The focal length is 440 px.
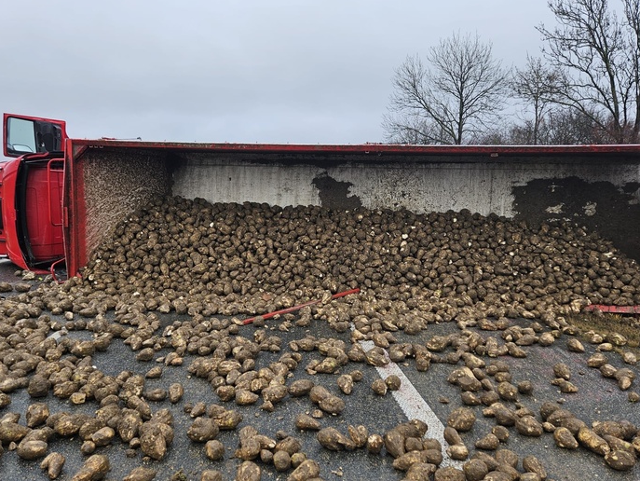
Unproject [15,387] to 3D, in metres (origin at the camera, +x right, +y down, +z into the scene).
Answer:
(-2.09, 1.01, 3.05)

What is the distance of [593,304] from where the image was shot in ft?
15.4

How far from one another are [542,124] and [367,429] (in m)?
29.1

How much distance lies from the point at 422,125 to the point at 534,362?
2316cm

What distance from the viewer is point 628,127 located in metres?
14.8

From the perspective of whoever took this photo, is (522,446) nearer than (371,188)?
Yes

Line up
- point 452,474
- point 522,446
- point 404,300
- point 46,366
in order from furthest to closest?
point 404,300
point 46,366
point 522,446
point 452,474

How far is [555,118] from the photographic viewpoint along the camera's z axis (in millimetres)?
24345

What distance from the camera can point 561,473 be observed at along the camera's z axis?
7.53 feet

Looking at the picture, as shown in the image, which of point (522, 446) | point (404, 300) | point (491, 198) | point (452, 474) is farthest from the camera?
point (491, 198)

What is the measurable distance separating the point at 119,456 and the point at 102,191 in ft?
13.7

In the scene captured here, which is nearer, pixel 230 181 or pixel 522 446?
pixel 522 446

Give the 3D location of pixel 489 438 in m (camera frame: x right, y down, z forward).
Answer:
(0.94, 1.09, 2.43)

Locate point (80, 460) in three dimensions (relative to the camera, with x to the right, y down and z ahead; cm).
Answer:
(-127, 117, 236)

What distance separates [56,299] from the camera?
480 cm

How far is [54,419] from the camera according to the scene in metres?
2.60

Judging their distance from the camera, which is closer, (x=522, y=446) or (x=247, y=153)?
(x=522, y=446)

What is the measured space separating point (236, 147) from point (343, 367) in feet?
10.2

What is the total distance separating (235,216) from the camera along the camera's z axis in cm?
588

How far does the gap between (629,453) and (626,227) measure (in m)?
3.90

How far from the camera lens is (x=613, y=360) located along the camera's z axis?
3660mm

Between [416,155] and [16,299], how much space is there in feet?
16.7

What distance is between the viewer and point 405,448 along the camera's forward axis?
2.39 m
